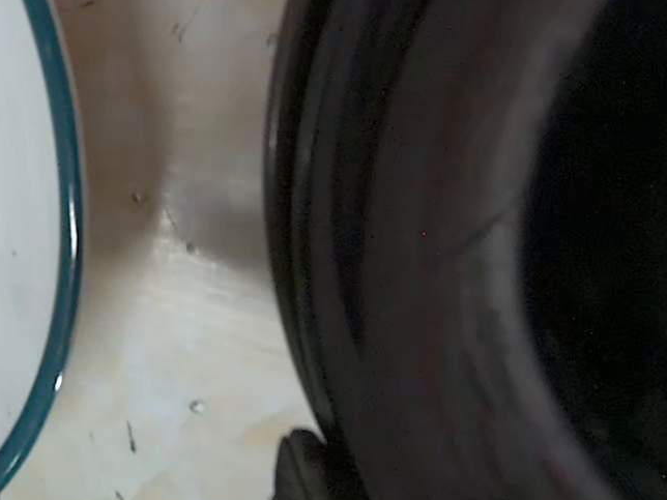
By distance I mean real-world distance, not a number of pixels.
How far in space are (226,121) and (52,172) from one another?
0.030 m

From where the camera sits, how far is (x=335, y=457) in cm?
10.1

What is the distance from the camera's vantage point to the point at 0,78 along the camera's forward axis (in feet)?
0.350

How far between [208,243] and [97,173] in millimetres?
23

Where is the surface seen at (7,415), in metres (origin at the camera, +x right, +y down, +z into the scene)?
(-0.062, 0.030, 0.132)

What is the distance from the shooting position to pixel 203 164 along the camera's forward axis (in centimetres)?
11.8

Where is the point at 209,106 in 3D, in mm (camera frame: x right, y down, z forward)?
(-20, -22, 114)

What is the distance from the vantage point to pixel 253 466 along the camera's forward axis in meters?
0.142

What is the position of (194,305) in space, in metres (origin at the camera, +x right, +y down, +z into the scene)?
(-0.026, 0.009, 0.130)

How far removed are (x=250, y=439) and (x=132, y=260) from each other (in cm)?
3.8

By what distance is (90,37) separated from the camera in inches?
4.36

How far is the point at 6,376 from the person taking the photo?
130mm

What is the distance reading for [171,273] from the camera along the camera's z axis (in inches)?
5.04

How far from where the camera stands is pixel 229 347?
0.435ft

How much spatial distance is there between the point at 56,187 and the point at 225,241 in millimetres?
31

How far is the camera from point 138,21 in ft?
0.357
